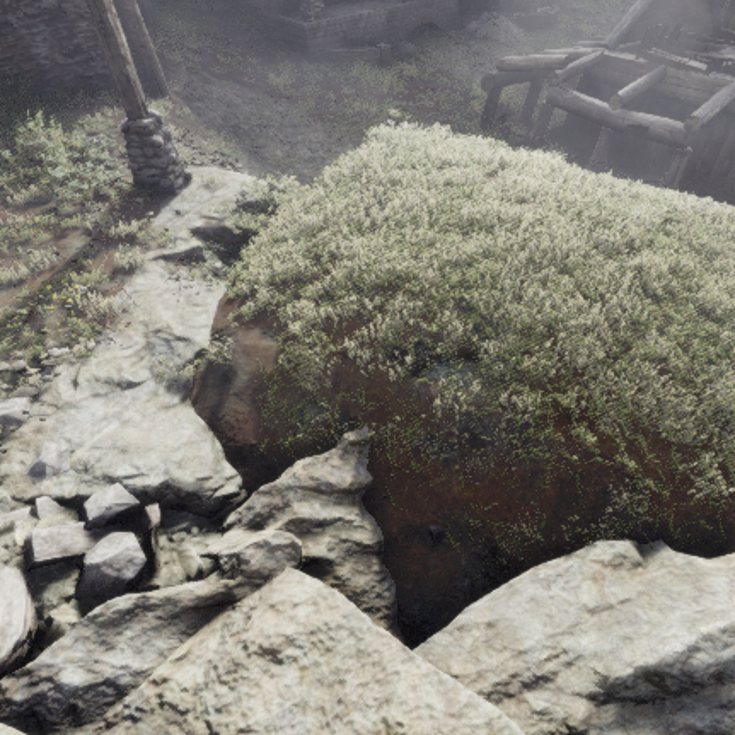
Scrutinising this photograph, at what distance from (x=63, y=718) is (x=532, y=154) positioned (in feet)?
34.9

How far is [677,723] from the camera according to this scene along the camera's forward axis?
176 inches

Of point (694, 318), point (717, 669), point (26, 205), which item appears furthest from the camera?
point (26, 205)

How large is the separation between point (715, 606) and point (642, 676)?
3.17 feet

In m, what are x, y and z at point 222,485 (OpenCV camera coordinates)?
(-1.61, 1.32, 6.60)

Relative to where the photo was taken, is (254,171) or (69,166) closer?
(69,166)

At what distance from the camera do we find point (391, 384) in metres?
6.67

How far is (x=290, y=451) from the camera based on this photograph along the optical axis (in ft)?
21.9

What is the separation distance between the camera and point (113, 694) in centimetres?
492

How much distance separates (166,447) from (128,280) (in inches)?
127

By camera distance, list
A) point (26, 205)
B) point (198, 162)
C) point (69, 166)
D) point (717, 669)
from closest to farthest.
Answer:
1. point (717, 669)
2. point (26, 205)
3. point (69, 166)
4. point (198, 162)

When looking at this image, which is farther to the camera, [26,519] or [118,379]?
[118,379]

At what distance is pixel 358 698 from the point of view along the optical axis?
4658 millimetres

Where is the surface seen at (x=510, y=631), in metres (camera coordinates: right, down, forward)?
(1.34, 2.41, 5.03)

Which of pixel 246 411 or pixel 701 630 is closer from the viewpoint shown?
pixel 701 630

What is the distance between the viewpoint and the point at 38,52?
13417 millimetres

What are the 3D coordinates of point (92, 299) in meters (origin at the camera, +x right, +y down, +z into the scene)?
(-3.73, -0.98, 8.01)

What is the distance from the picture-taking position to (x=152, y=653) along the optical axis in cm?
511

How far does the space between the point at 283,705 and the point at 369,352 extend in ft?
12.2

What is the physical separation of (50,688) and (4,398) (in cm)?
350

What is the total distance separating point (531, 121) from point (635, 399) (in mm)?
16472

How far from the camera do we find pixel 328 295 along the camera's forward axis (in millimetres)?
7574

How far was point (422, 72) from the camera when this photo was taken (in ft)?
67.4
